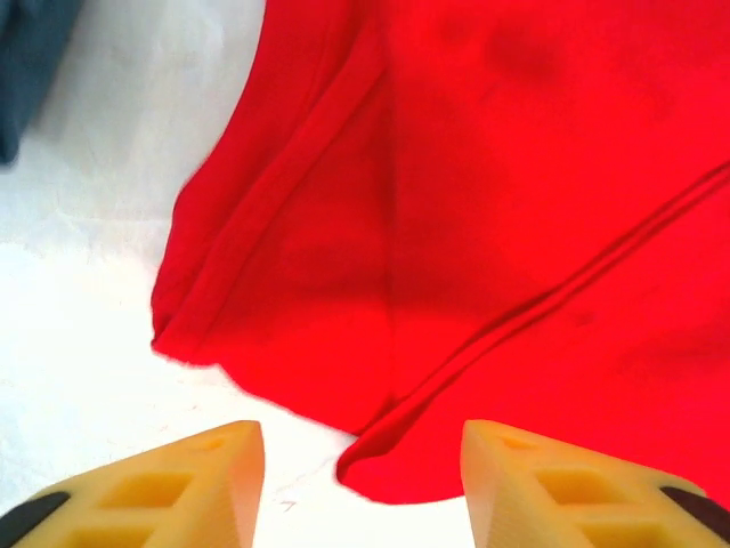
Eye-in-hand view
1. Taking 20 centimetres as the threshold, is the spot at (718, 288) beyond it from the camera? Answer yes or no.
No.
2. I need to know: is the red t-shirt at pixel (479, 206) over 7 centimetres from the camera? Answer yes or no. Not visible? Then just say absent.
Yes.
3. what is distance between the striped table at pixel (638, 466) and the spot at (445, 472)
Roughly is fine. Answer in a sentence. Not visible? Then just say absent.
absent
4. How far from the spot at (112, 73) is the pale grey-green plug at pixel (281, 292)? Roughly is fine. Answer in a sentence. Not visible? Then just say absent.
absent
